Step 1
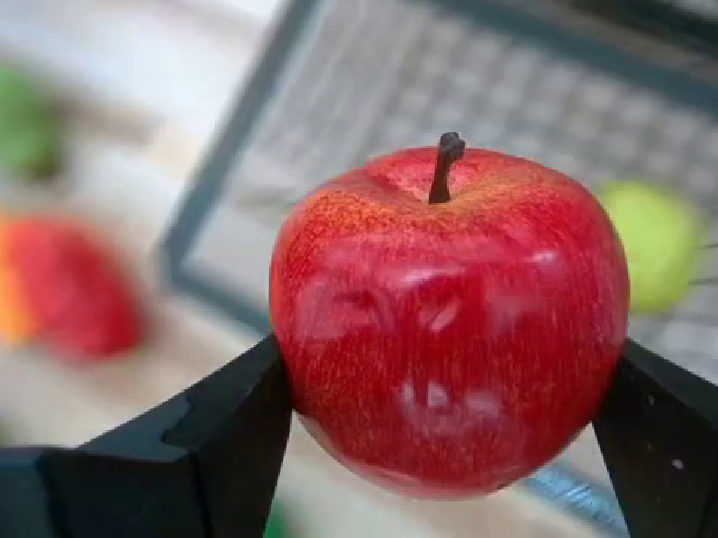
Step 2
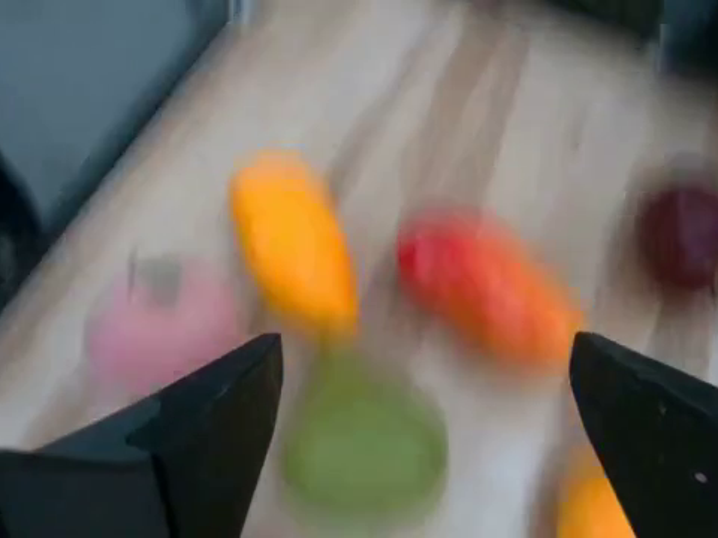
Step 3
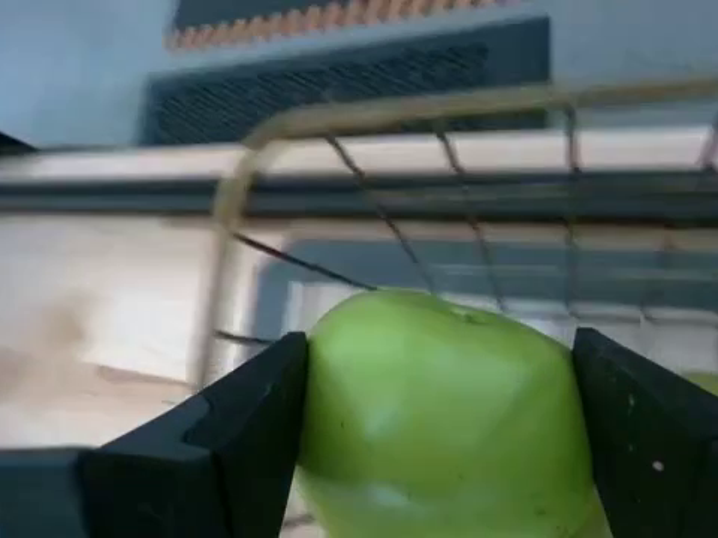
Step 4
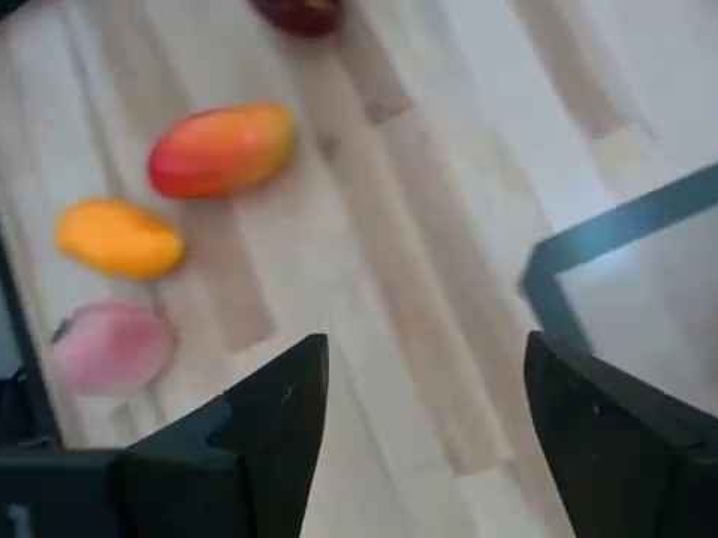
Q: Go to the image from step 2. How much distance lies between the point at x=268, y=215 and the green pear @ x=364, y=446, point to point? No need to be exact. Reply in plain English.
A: Close to 0.15 meters.
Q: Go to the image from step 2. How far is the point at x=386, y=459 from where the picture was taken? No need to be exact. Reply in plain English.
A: About 0.28 meters from the camera.
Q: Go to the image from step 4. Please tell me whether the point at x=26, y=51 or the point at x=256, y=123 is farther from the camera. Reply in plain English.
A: My answer is the point at x=26, y=51.
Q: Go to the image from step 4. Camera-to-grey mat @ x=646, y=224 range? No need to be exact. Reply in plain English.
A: 0.32 meters from the camera.
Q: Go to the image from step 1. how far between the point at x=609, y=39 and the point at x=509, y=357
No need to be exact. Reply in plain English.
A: The distance is about 0.35 meters.
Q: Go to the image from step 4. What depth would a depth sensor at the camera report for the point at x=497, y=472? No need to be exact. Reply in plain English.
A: It's about 0.34 meters away.
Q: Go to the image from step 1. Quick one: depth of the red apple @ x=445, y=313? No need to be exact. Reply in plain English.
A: Approximately 0.08 meters.
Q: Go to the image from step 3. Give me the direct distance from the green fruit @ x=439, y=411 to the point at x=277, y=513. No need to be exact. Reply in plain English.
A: Approximately 0.03 meters.
